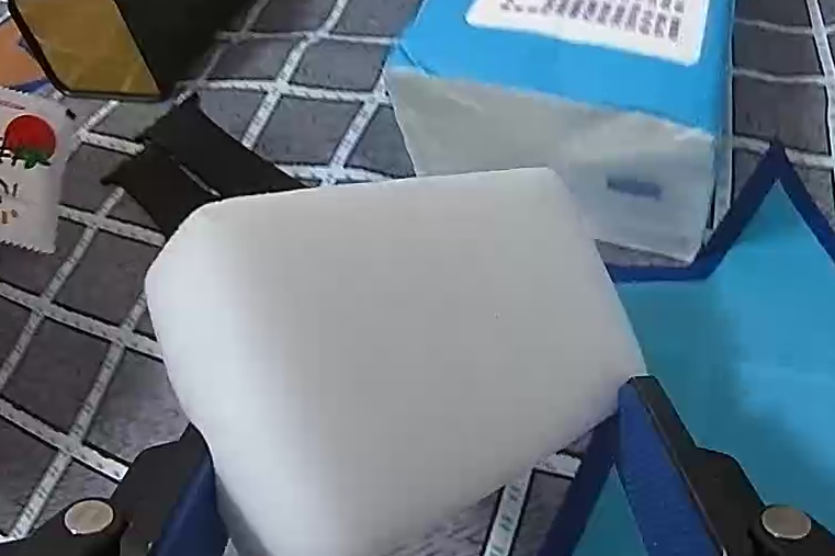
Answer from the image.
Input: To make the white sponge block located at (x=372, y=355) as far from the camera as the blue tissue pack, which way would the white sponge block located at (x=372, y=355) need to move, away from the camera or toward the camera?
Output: Away from the camera
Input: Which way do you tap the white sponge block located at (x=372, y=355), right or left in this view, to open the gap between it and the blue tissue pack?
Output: Left
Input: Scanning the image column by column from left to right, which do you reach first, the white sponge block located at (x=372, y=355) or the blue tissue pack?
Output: The white sponge block
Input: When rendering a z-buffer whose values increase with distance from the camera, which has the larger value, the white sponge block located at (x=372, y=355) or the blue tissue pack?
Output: The blue tissue pack
